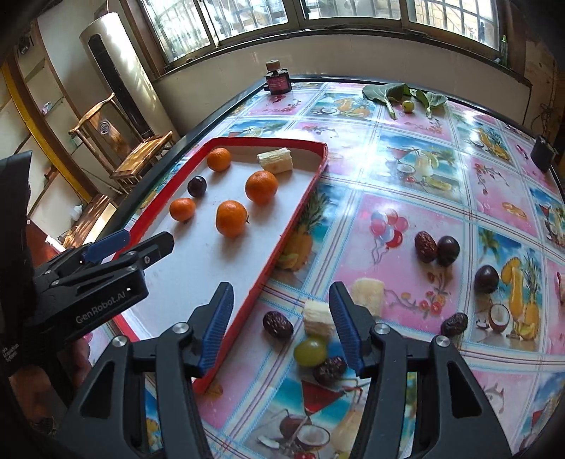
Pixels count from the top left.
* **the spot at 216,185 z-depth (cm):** 29
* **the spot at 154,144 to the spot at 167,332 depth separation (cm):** 111
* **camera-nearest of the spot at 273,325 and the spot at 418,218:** spot at 273,325
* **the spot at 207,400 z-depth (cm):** 14
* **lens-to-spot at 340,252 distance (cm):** 19
